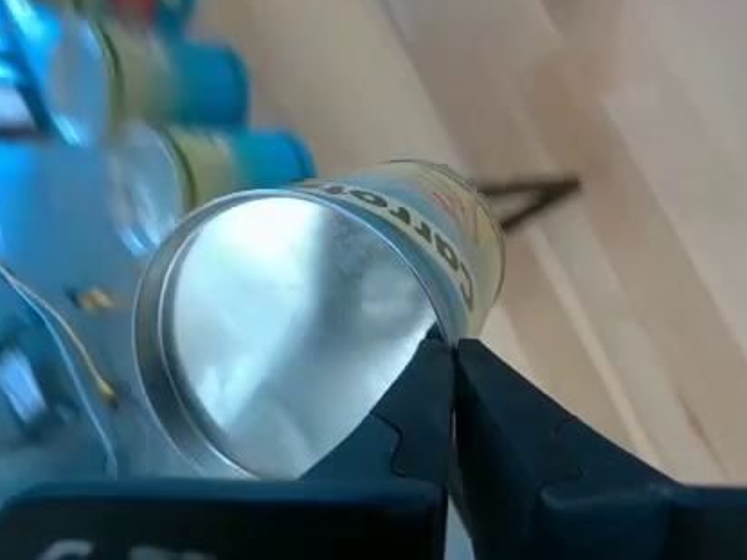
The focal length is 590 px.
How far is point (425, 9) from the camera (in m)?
0.462
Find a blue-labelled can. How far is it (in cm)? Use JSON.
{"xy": [135, 74], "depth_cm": 32.1}
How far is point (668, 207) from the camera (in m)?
0.382
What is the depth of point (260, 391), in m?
0.126
